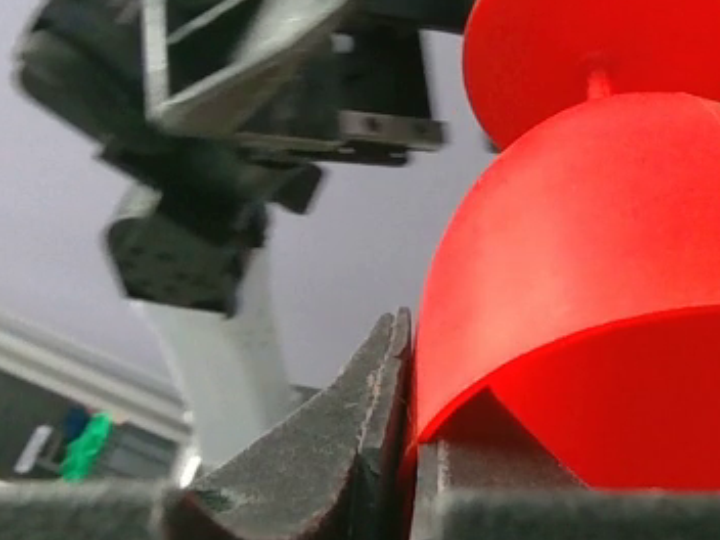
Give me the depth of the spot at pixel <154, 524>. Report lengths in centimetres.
3.4cm
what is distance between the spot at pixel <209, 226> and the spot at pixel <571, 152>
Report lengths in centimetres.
29.5cm
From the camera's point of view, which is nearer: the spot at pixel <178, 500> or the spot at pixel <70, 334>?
the spot at pixel <178, 500>
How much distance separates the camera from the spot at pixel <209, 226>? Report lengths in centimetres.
40.1cm
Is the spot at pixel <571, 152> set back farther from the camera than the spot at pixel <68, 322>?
no
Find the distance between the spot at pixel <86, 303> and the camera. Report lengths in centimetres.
80.2cm
